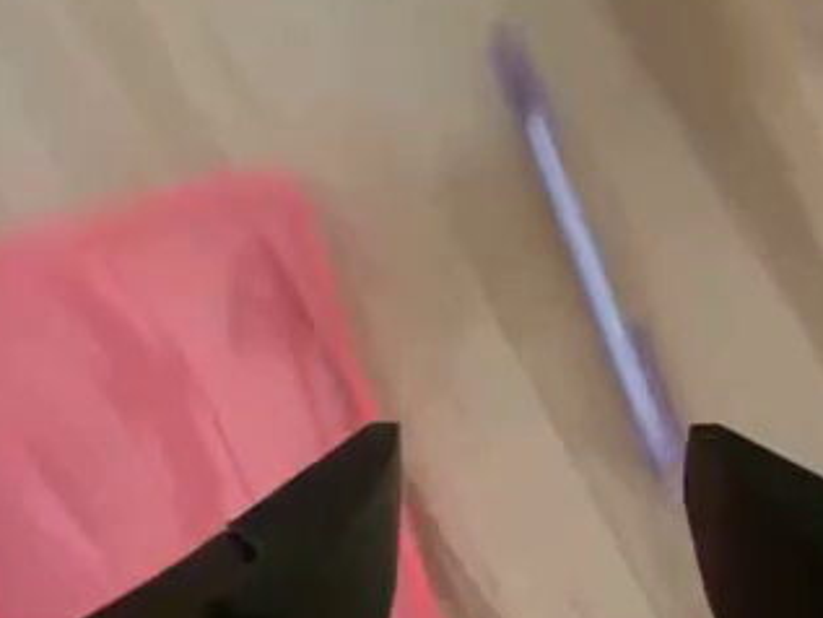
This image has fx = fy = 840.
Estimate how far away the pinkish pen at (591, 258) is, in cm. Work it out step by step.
Real size ≈ 13.5 cm
Edges: (502, 30), (674, 468)
Size in the image = sqrt((674 - 502)^2 + (468 - 30)^2) = 471 px
Depth = focal length * real size / size in the image = 840 * 13.5 / 471 = 24.1 cm
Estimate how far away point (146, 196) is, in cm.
23.1
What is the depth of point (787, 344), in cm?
24.4
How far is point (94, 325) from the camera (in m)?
0.236
